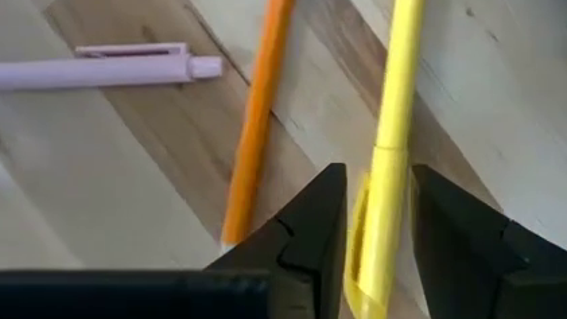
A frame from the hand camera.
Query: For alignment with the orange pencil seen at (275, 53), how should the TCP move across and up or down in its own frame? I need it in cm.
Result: 3.3 cm left, then 2.4 cm up
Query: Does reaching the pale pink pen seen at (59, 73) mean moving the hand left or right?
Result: left
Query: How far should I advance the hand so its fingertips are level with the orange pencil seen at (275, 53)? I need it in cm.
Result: about 4.6 cm
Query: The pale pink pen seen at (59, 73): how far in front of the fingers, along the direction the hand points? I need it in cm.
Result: about 4.4 cm
